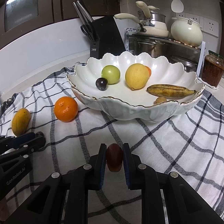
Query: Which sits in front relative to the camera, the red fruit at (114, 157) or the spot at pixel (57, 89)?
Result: That's the red fruit at (114, 157).
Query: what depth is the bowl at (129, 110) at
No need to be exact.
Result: 5 inches or so.
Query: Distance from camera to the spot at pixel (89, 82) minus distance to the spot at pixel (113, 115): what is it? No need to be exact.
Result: Estimated 4 inches.
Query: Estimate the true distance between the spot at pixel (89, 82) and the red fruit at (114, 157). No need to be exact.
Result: Around 8 inches.
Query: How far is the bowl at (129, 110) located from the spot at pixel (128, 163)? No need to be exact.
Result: Estimated: 2 inches.
